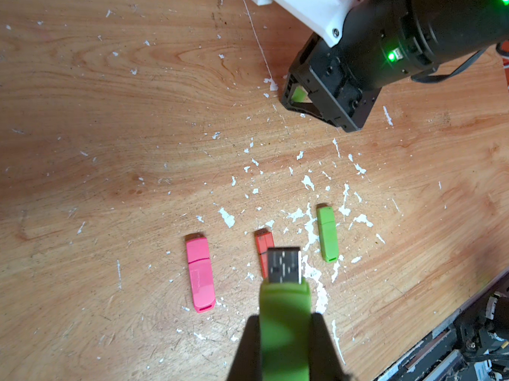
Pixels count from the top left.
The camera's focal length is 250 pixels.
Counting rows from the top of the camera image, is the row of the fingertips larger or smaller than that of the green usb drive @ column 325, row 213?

larger

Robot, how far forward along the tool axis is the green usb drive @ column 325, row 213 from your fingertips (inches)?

7.0 in

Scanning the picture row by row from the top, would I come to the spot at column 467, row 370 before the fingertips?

no

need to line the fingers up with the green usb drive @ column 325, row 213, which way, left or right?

right

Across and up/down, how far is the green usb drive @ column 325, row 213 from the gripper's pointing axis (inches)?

right by 1.6 in, down by 2.6 in

